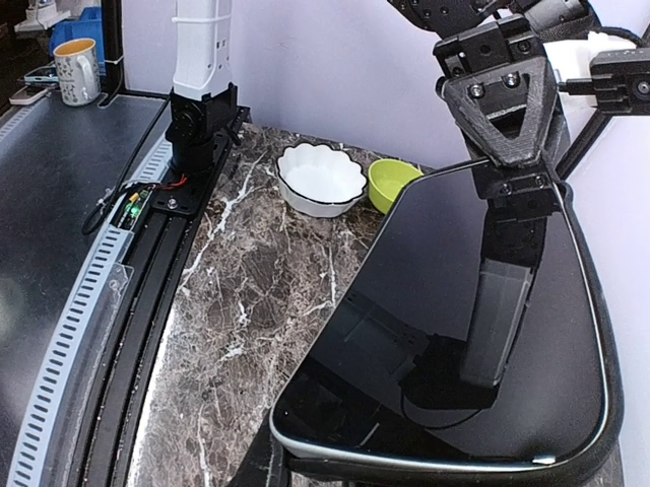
From the look of it, the surface at (379, 284) is 12 centimeters from the camera.
Measured point to point, the surface at (126, 129) and the surface at (409, 448) are 64 centimeters apart.
The surface at (202, 253) is at a depth of 42 centimeters.
Looking at the surface at (409, 448) and the surface at (318, 75), the camera sits closer to the surface at (409, 448).
Relative to the camera, the surface at (124, 147) sits at a depth of 51 centimeters.
Looking through the camera, the surface at (140, 78) is about 60 centimeters away.
